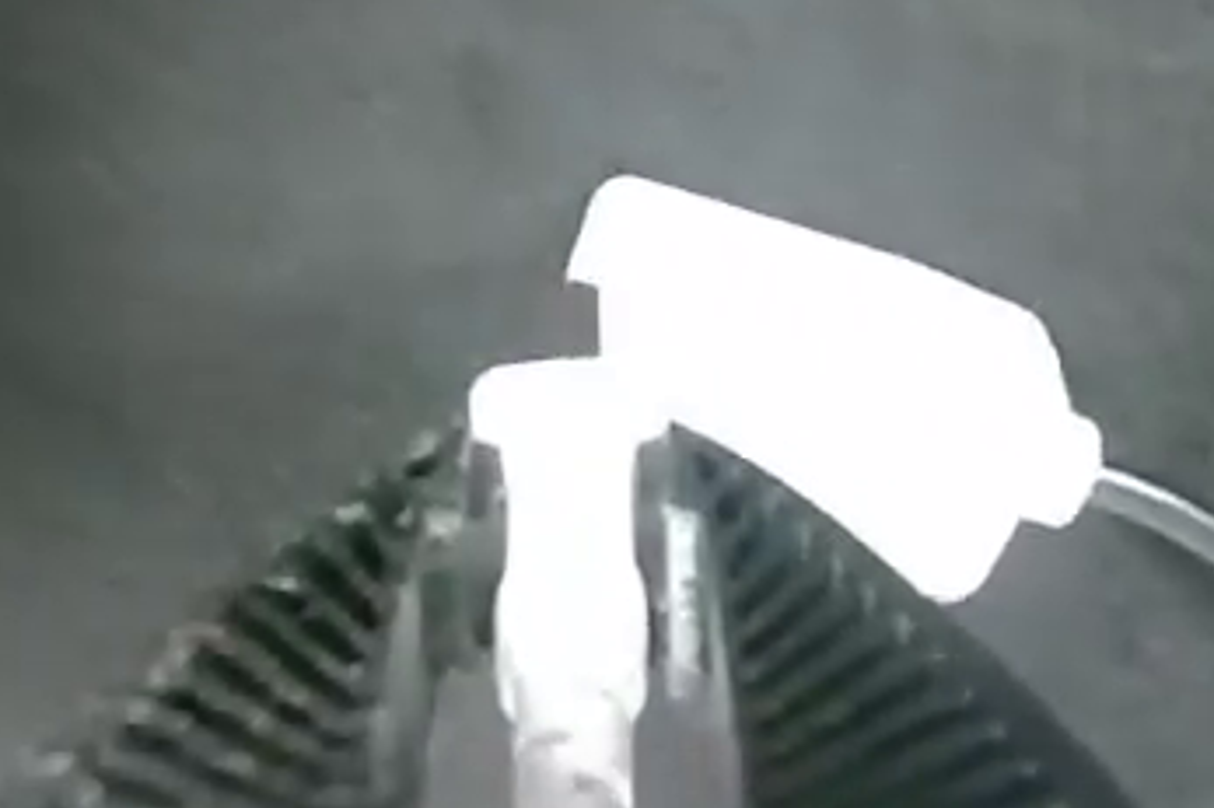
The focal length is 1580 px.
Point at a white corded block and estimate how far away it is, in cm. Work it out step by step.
Location: (900, 393)
Endpoints: (600, 193), (1070, 517)
Apparent size = √((1070 − 600)² + (517 − 193)²) = 571 px
True size ≈ 6.4 cm
Distance = focal length × true size / apparent size = 1580 × 6.4 / 571 = 17.7 cm
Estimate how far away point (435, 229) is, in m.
0.17
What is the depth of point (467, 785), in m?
0.20
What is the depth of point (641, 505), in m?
0.13
